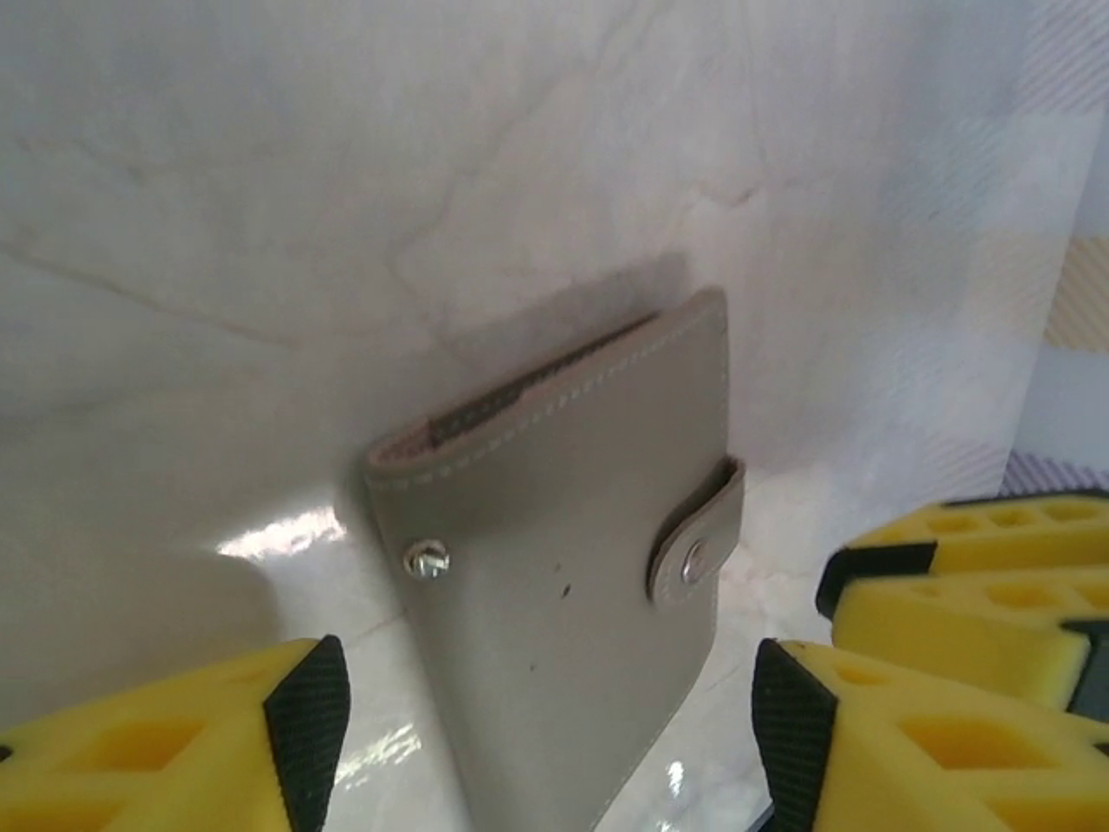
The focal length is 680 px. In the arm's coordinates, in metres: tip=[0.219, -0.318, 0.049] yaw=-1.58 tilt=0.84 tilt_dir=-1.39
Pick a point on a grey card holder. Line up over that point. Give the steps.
Grey card holder: at (557, 515)
Going straight down, the gripper lands at: (463, 624)
Offset right in the image ≈ 0.020 m
Offset up in the image ≈ 0.011 m
Image right, in the arm's axes = (cos(yaw), sin(yaw)) = (cos(-1.58), sin(-1.58)) = (-0.009, -1.000)
Image up, in the arm's axes = (-sin(yaw), cos(yaw)) = (1.000, -0.009)
Move = offset right · image right + offset up · image up = 0.020 · (-0.009, -1.000) + 0.011 · (1.000, -0.009) = (0.011, -0.020) m
Target = tip + move = (0.219, -0.318) + (0.011, -0.020) = (0.230, -0.338) m
Distance to move = √(0.011² + (-0.020)²) = 0.023 m
Lined up before moving (within 0.02 m)? 0.023 ≥ 0.02, so no
